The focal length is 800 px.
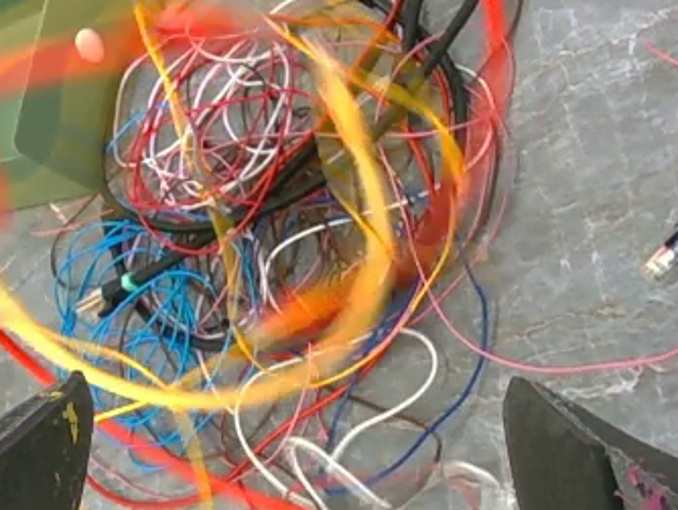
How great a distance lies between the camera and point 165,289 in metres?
0.428

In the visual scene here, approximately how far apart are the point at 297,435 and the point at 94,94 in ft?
0.924

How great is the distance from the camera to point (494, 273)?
346 mm

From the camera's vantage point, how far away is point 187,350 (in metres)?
0.414

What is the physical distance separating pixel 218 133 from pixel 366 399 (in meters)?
0.194

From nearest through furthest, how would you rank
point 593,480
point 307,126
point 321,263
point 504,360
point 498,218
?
point 593,480, point 504,360, point 498,218, point 321,263, point 307,126

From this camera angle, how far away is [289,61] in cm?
45.3

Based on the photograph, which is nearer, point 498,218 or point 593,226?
point 593,226

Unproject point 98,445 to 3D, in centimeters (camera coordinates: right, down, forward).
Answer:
(-13.4, 10.6, 43.2)

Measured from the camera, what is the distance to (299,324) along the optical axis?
382 mm

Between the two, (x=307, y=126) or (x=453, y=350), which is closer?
(x=453, y=350)

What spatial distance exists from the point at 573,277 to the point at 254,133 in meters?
0.203

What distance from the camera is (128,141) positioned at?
513 millimetres

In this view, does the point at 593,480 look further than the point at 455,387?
No

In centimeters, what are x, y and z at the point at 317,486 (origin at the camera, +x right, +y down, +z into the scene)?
(-1.0, 10.4, 35.1)

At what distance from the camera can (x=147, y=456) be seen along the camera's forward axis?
1.343ft

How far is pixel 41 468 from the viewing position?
11.8cm

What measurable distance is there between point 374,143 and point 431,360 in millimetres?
109

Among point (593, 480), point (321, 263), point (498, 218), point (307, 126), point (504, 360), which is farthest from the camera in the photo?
point (307, 126)

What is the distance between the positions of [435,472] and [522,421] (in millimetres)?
198

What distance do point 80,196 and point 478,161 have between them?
278mm

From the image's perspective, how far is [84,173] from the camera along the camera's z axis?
1.658 feet

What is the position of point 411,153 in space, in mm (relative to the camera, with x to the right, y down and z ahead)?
(34, -48, 380)
